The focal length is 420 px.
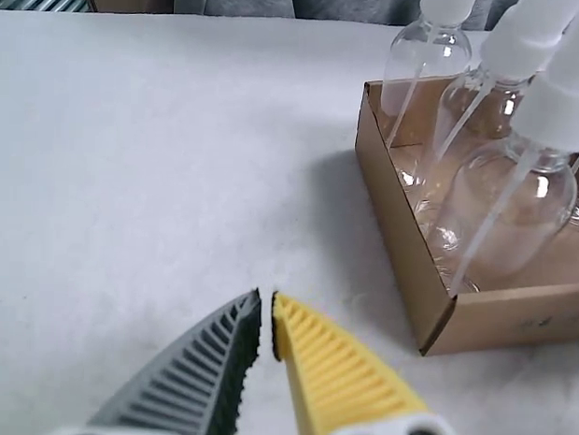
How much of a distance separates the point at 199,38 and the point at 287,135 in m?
0.172

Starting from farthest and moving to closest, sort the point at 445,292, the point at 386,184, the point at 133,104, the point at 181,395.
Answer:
the point at 133,104, the point at 386,184, the point at 445,292, the point at 181,395

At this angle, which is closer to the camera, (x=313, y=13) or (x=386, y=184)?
(x=386, y=184)

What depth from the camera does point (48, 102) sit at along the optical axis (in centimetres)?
34.0

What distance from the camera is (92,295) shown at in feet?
0.744

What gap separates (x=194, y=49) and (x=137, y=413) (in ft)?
1.244

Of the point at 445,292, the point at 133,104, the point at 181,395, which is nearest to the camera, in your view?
the point at 181,395

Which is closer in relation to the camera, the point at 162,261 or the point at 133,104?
the point at 162,261

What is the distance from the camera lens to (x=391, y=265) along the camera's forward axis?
240mm

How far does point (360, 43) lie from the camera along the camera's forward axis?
41.2 centimetres

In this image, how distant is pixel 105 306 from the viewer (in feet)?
0.731

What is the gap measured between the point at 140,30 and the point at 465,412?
427 millimetres

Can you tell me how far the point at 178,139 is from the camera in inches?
12.25

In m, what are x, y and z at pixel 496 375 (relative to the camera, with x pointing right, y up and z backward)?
(0.101, -0.077, -0.206)

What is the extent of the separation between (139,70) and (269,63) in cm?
11.4

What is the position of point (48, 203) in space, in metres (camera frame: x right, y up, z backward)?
(-0.152, 0.009, -0.268)

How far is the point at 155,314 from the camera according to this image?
221 mm

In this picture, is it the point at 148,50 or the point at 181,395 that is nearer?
the point at 181,395

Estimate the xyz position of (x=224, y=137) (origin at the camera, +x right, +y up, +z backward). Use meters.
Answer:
(-0.048, 0.059, -0.312)

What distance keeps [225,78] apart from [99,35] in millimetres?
149

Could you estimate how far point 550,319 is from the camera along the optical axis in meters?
0.190

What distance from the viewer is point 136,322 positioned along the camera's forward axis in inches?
8.57

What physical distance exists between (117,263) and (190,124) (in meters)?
0.129
